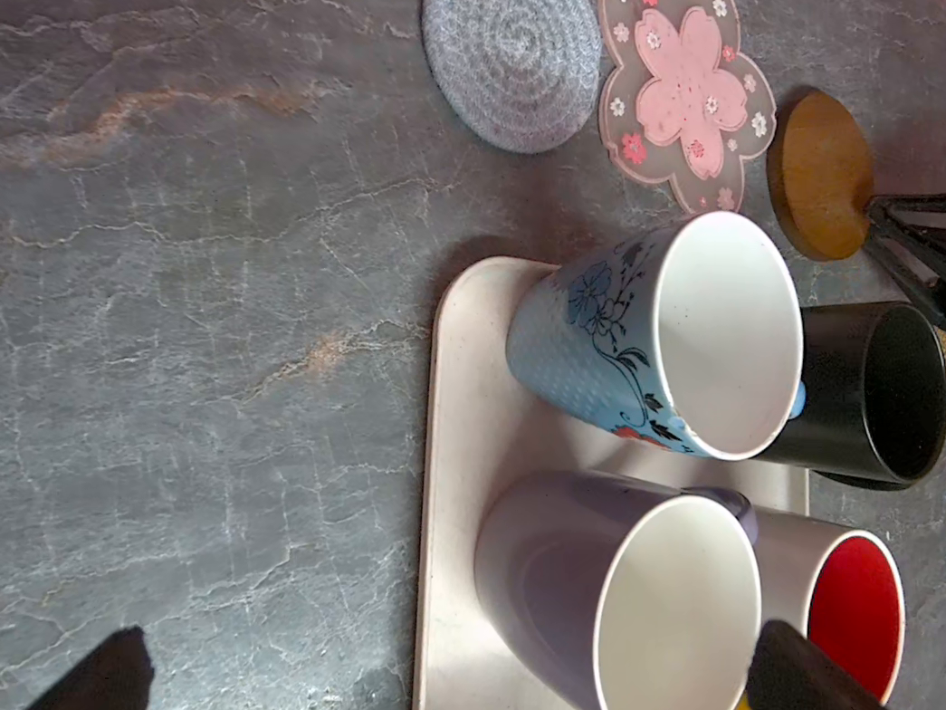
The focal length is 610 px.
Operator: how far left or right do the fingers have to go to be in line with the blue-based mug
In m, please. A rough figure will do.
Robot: right by 0.07 m
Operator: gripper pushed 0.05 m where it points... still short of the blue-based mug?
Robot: yes
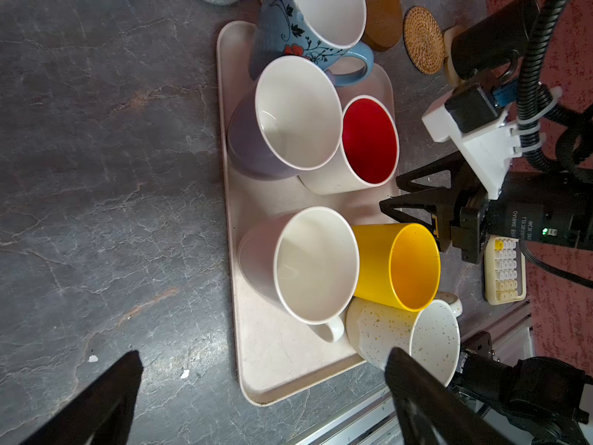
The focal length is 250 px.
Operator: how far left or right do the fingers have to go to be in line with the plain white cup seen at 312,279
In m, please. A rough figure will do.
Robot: right by 0.05 m
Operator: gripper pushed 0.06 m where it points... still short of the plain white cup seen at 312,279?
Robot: yes
